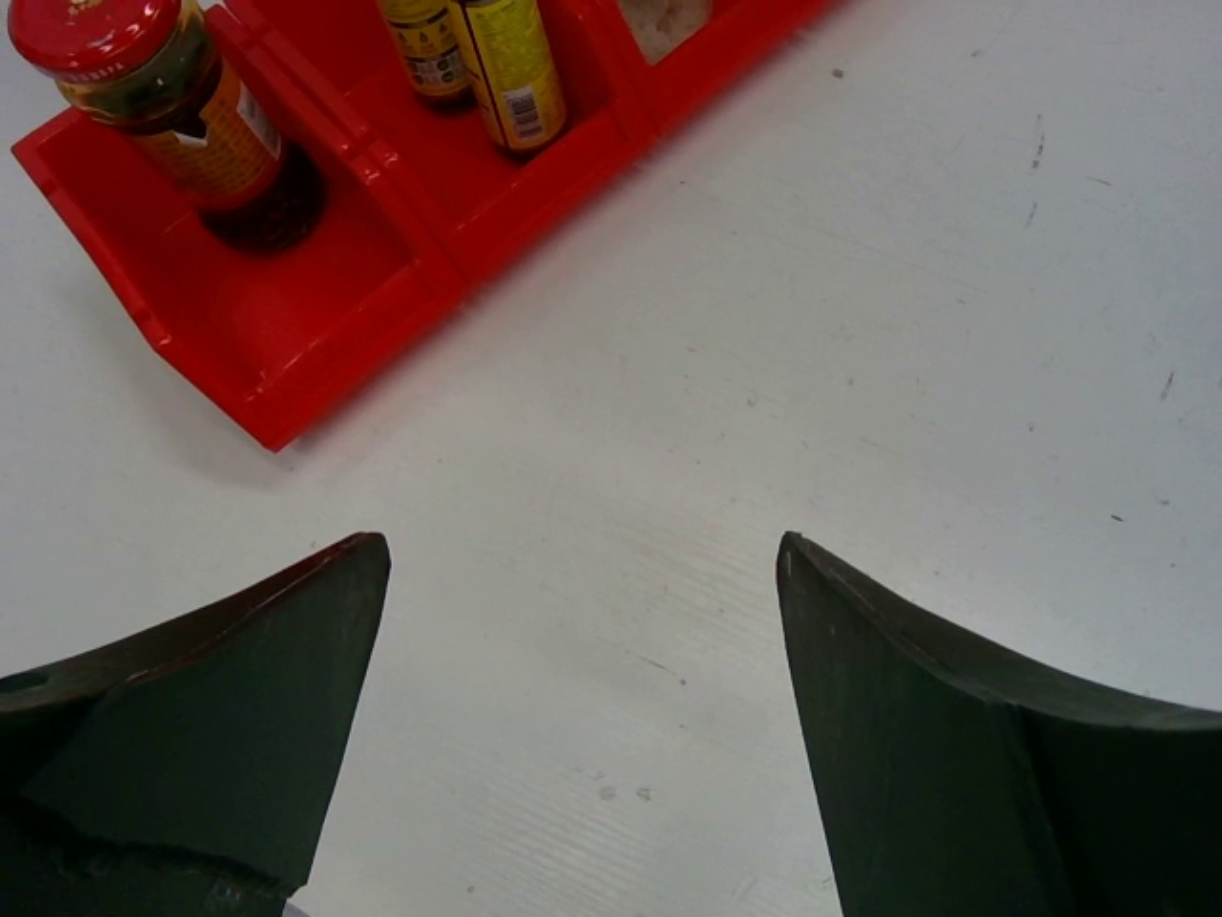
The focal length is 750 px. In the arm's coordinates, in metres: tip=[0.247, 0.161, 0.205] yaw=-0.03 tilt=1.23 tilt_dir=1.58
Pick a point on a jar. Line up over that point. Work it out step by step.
Jar: pixel (172, 86)
Spot straight below the gripper: (644, 650)
Error right in the image: about -0.182 m
Error up in the image: about 0.212 m
Image right, in the arm's axes = (cos(yaw), sin(yaw)) = (cos(-0.03), sin(-0.03)) = (1.000, -0.030)
Image up, in the arm's axes = (-sin(yaw), cos(yaw)) = (0.030, 1.000)
Move = error right * image right + error up * image up = -0.182 * (1.000, -0.030) + 0.212 * (0.030, 1.000) = (-0.176, 0.217) m
New position = tip + move = (0.247, 0.161) + (-0.176, 0.217) = (0.071, 0.378) m
Length of the move = sqrt((-0.176)^2 + 0.217^2) = 0.279 m
Lined up to begin with (within 0.02 m)? 0.279 >= 0.02, so no
